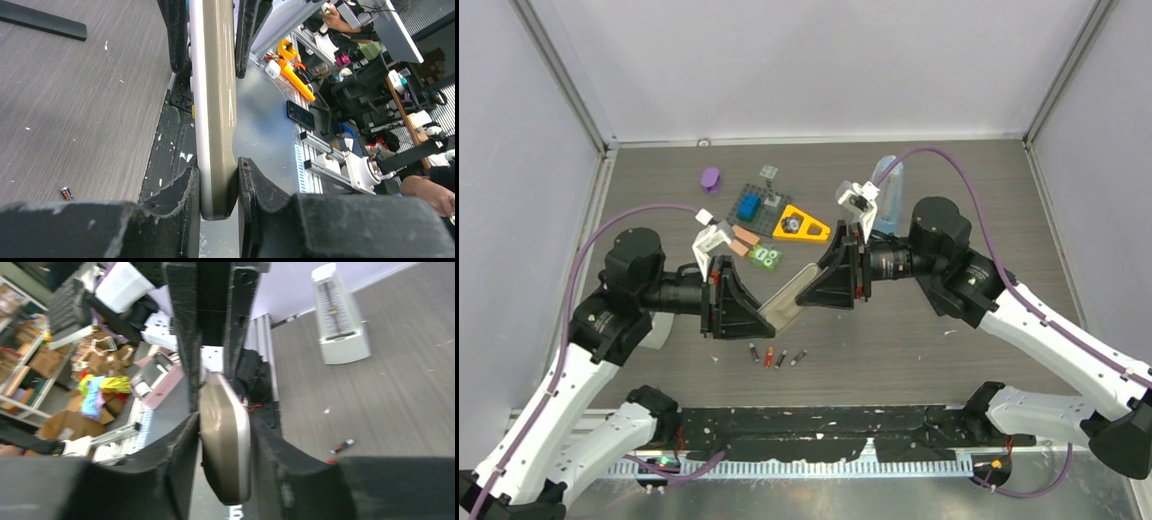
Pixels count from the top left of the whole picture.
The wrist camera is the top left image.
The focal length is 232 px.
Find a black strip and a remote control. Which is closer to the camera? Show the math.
Black strip: pixel (43, 21), depth ≈ 42.1 cm
Remote control: pixel (214, 97), depth ≈ 11.0 cm
Comparison: 11.0 < 42.1
Answer: remote control
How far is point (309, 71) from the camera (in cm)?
138.9
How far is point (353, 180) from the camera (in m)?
0.862
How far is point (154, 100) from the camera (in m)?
0.515
